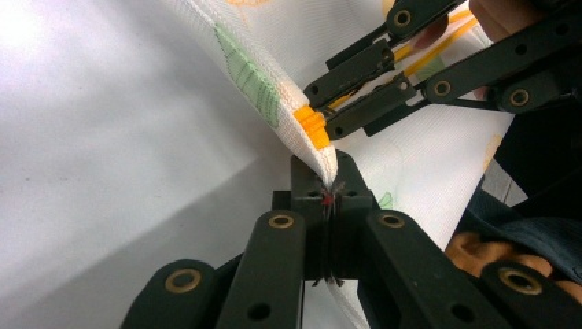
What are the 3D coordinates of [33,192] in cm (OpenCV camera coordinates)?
(-7.9, 0.9, 9.1)

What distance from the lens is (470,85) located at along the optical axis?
4.49 inches

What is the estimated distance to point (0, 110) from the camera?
0.297 feet

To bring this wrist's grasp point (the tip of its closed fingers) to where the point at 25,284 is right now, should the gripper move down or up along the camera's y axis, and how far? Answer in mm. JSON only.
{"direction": "down", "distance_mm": 28}

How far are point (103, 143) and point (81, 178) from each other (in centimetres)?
1.4

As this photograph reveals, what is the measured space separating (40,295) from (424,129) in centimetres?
20.8

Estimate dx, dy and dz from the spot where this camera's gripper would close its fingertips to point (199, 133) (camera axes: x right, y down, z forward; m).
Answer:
(-0.048, -0.020, 0.011)

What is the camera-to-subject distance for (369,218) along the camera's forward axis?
7.0 cm

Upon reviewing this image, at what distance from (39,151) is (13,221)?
0.022m

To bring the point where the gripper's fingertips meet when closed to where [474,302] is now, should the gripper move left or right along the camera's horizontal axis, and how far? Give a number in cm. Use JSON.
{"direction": "right", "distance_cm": 2.0}

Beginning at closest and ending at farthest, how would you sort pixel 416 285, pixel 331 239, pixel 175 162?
1. pixel 416 285
2. pixel 331 239
3. pixel 175 162

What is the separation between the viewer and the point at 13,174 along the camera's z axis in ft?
0.292

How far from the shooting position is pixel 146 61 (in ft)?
0.391

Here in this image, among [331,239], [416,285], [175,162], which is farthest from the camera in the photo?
[175,162]

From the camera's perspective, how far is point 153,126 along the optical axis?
114mm

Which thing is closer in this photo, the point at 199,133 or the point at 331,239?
the point at 331,239

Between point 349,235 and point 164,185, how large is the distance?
7.2cm

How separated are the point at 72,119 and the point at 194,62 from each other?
0.054 meters

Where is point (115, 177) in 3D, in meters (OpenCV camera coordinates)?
(-0.061, 0.004, 0.103)

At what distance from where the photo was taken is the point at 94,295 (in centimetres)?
9.4

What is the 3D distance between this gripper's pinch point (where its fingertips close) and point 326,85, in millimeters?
43

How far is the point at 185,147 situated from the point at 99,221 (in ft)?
0.131

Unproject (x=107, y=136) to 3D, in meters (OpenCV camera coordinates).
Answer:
(-0.065, -0.010, 0.105)

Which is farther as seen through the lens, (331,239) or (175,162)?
(175,162)

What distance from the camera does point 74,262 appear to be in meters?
0.093

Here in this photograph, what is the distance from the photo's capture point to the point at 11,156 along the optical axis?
0.294ft
